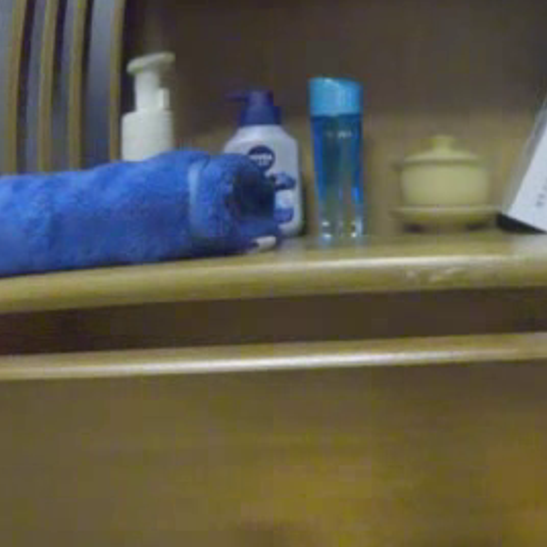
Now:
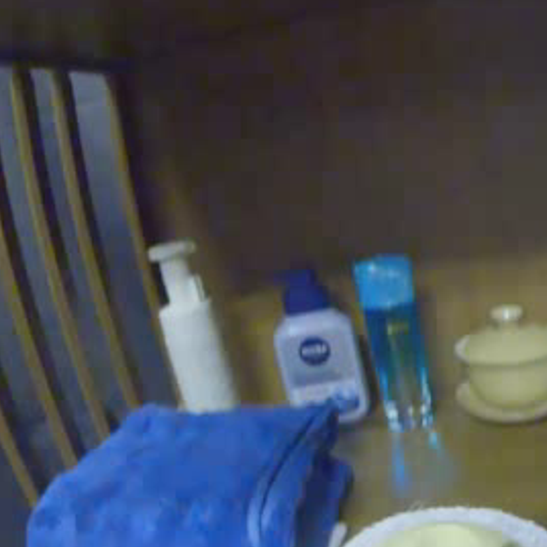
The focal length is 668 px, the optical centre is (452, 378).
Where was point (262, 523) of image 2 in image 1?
[200, 178]
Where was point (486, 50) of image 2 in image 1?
out of view
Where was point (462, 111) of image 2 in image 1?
[420, 0]
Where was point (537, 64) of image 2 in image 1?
out of view
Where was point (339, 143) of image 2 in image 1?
[311, 16]
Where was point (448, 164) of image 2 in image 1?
[401, 39]
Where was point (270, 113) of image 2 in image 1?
out of view
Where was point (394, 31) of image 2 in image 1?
out of view
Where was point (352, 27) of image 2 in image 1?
out of view
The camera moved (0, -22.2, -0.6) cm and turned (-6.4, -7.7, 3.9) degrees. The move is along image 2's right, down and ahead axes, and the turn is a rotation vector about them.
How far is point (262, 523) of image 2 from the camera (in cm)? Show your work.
In image 1: (200, 178)
Lens distortion: too large to triangulate
Estimated depth ≈ 31.0 cm
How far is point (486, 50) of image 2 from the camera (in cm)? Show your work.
In image 1: out of view, so can't triangulate
Estimated depth ≈ 47.4 cm
